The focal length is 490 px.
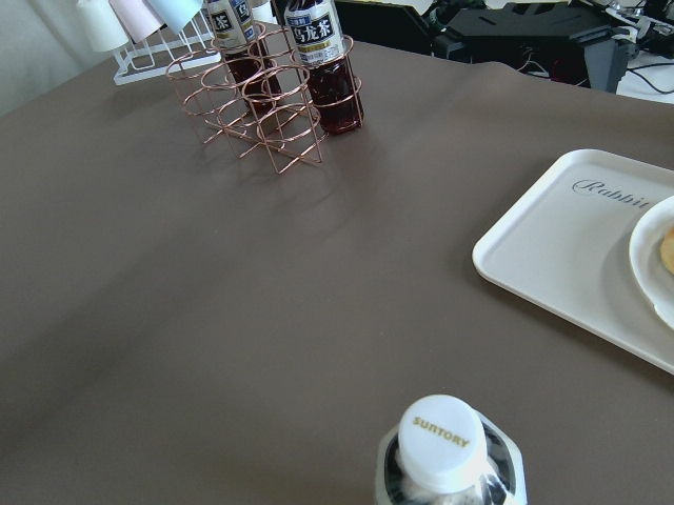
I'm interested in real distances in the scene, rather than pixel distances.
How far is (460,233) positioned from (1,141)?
35.52 inches

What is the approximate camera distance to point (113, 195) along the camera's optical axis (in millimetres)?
720

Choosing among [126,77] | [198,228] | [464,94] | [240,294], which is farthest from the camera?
[126,77]

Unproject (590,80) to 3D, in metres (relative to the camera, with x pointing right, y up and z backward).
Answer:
(0.375, 0.254, -0.724)

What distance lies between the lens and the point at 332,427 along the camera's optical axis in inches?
15.91

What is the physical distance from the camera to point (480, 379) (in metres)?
0.41

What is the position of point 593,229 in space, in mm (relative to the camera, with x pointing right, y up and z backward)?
(254, 21, -485)

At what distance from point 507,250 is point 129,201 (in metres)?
0.52

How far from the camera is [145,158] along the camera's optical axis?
77.3 centimetres

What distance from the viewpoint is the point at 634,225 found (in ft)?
1.56

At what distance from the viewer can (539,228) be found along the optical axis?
0.50m

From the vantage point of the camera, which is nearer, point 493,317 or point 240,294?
point 493,317

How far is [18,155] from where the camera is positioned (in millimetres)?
880

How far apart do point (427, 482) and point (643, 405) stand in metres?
0.28

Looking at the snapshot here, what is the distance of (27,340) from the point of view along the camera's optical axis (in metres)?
0.55

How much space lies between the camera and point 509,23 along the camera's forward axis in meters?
0.77

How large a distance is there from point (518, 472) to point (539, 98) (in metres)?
0.58

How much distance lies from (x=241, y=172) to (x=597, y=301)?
0.48 m

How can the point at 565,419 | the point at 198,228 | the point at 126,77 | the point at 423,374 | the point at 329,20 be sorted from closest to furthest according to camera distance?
the point at 565,419
the point at 423,374
the point at 329,20
the point at 198,228
the point at 126,77

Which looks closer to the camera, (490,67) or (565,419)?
(565,419)

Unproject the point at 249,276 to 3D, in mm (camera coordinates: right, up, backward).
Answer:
(-100, -28, -545)

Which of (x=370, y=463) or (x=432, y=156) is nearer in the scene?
(x=370, y=463)

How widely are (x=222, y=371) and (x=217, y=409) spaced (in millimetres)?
38
